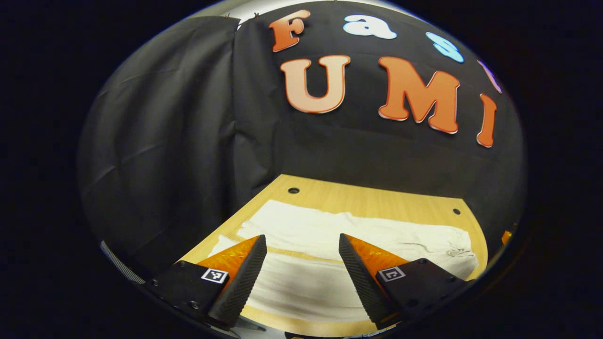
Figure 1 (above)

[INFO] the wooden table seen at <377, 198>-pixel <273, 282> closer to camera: Pixel <273, 282>
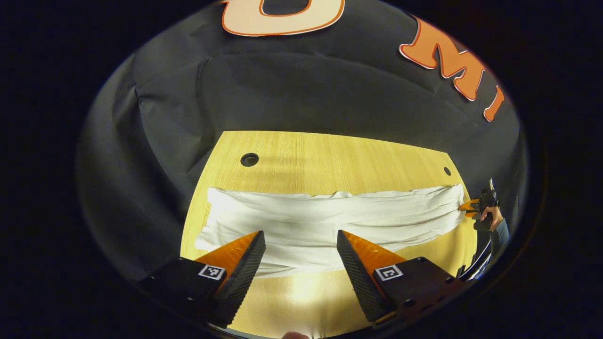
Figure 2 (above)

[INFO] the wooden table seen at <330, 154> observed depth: 19in
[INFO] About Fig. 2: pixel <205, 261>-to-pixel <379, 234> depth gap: 9in
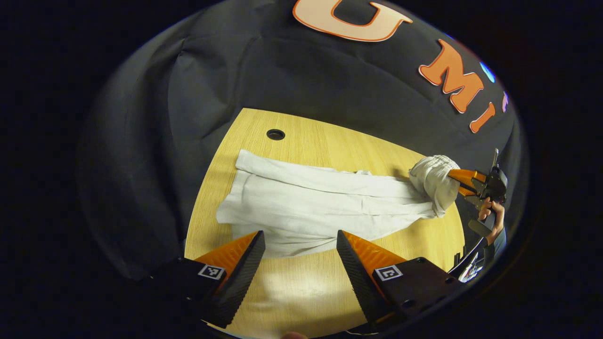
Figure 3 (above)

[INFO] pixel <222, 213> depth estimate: 9in
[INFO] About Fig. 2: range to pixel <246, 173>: 16in
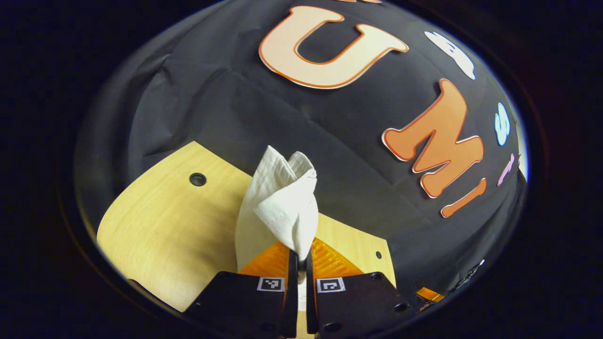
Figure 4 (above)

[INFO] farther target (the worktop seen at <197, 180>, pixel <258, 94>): The worktop seen at <197, 180>
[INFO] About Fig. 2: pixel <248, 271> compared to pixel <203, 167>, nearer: Pixel <248, 271>
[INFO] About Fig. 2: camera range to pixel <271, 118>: 19in
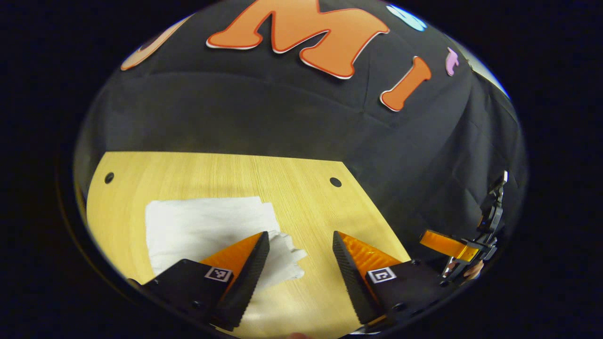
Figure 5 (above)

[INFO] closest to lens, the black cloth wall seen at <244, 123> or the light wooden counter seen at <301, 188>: The black cloth wall
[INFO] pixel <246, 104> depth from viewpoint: 13in
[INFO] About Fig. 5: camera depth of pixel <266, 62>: 9in
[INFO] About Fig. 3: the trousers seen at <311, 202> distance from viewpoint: 12in
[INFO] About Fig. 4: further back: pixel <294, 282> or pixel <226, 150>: Pixel <226, 150>
